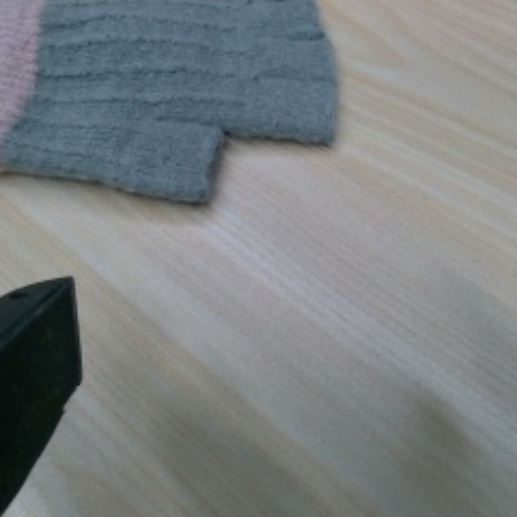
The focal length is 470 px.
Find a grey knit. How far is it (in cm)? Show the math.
Position in the image: (169, 72)
Opposite edges: (31, 101), (334, 101)
Apparent size = 334 - 31 = 303 px
Physical size ≈ 10.1 cm
Depth = focal length · physical size / apparent size = 470 · 10.1 / 303 = 15.7 cm
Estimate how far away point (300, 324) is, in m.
0.13
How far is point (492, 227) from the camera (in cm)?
14.0
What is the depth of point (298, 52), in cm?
17.1
